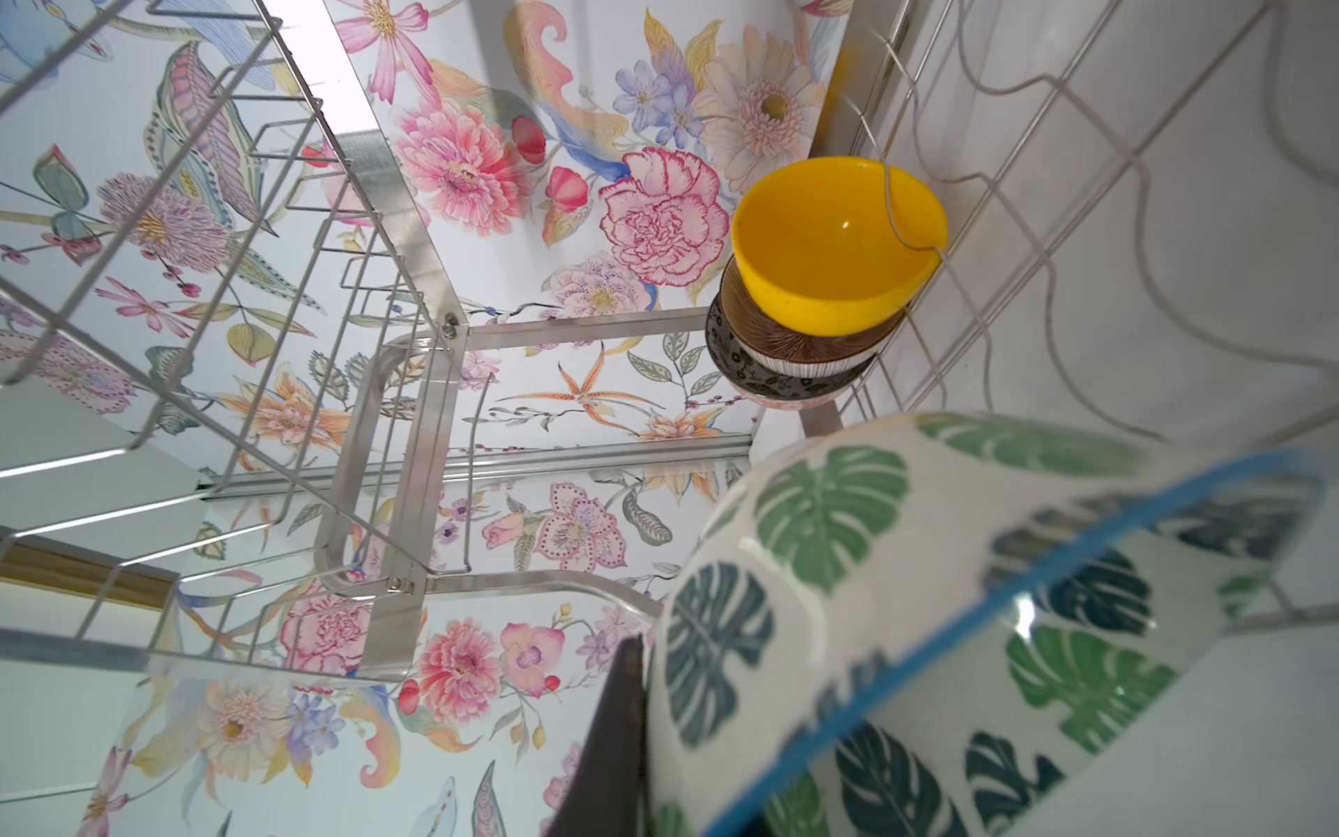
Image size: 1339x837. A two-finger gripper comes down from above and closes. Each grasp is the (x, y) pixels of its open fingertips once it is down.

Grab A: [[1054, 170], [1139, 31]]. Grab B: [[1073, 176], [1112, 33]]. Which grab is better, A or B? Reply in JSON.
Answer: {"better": "A", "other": "slips"}

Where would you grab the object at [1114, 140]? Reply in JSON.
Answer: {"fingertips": [[1063, 165], [1140, 56]]}

